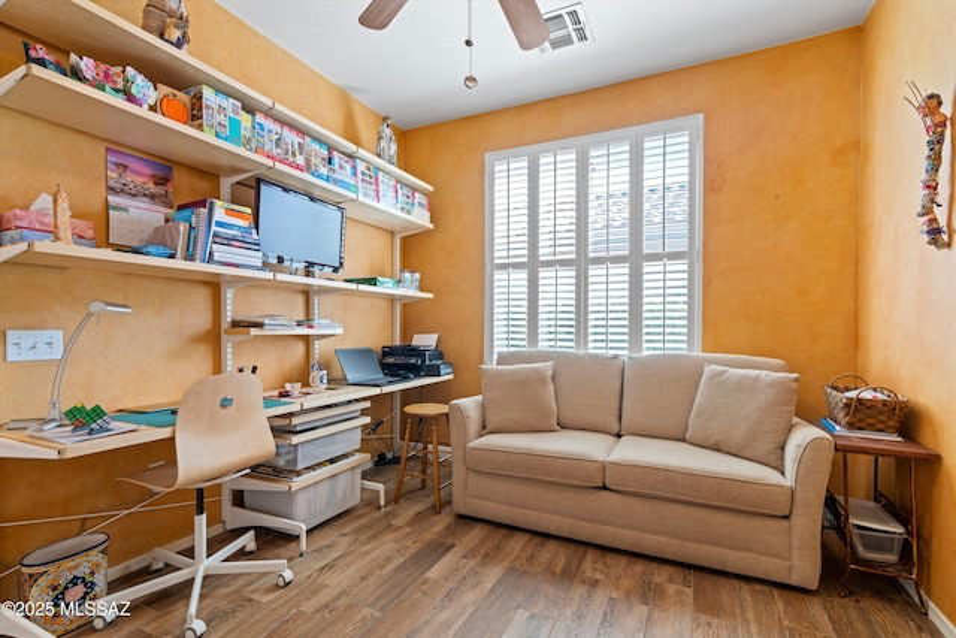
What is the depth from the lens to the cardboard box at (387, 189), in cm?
320.5
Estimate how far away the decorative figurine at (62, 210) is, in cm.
156.2
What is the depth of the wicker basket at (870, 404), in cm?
194.2
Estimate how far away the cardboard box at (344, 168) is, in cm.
278.3
